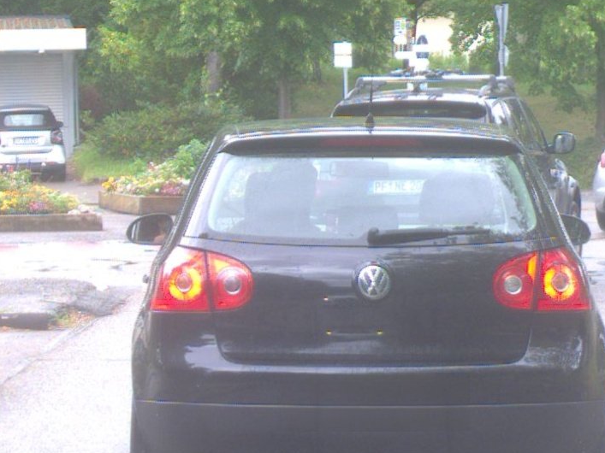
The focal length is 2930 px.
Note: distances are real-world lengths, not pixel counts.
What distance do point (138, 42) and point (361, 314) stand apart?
61.8 meters

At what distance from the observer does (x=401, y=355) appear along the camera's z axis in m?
9.81

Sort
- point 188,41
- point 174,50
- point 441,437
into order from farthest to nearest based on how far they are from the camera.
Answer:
point 174,50 → point 188,41 → point 441,437

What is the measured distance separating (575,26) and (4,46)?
46.0 ft

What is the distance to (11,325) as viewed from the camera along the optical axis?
780 inches

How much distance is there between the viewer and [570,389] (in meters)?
9.84

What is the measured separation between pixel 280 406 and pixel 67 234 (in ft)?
73.9

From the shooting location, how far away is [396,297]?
9.82 m

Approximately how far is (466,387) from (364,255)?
56cm

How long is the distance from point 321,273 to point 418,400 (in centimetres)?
53

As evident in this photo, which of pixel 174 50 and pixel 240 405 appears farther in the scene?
pixel 174 50

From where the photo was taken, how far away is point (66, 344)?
739 inches

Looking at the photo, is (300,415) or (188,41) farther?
(188,41)

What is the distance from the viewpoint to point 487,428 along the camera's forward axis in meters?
9.81

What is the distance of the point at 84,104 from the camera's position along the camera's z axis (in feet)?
220

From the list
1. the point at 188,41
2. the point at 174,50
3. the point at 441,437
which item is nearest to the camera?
the point at 441,437

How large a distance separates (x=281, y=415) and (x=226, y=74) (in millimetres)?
57915

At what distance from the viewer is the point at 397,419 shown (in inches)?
385

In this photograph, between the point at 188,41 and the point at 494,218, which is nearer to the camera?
the point at 494,218

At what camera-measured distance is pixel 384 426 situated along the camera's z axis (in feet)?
32.2

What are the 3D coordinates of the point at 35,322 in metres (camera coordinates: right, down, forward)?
(-1.80, 0.64, 19.83)

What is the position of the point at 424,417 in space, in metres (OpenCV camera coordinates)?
(0.40, 0.63, 9.80)

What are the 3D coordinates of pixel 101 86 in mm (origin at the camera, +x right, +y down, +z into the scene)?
(-4600, -3185, 67012)
